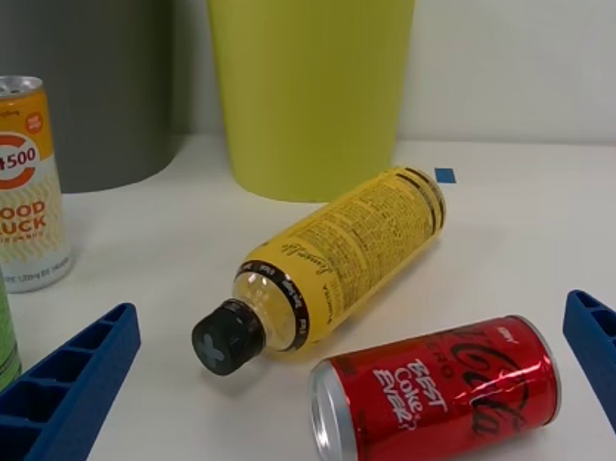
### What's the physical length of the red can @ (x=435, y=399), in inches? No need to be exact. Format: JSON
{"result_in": 5}

